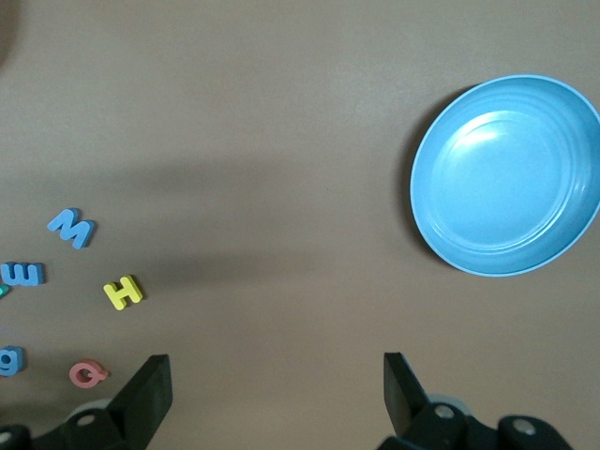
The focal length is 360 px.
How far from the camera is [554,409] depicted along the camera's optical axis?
44.8 centimetres

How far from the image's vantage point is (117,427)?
4.08 inches

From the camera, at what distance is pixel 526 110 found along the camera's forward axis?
35.6 cm

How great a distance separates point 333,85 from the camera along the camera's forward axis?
1.152ft

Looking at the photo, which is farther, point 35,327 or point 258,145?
point 35,327

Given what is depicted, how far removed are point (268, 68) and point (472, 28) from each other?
199mm

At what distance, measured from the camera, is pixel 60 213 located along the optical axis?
1.193 feet

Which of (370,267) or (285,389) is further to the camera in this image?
(285,389)

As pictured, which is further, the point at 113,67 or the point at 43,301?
the point at 43,301

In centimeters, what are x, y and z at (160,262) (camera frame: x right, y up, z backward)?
(-15.1, -3.8, -38.6)

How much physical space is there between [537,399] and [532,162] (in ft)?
0.967

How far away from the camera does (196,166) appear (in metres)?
0.365

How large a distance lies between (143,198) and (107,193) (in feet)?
0.122

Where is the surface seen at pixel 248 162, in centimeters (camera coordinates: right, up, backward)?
(-5.3, 6.4, -36.5)

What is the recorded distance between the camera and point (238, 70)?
13.59 inches

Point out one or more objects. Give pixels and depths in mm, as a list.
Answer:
- blue plate [506,179]: 373 mm

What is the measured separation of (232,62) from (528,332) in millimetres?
441

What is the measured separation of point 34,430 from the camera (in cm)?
43.0
